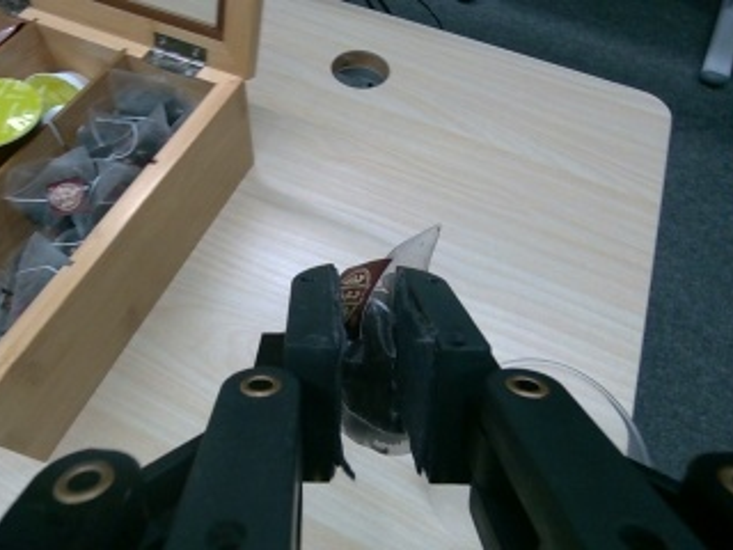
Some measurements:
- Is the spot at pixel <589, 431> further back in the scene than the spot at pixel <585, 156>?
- no
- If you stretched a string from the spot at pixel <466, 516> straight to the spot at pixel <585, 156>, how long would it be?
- 11.0 inches
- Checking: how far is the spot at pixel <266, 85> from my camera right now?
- 15.8 inches
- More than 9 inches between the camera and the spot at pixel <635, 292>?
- yes
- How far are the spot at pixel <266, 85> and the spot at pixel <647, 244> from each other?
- 12.1 inches
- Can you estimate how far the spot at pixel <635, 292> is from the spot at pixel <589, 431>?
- 12.2 inches
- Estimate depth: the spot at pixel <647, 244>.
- 14.1 inches
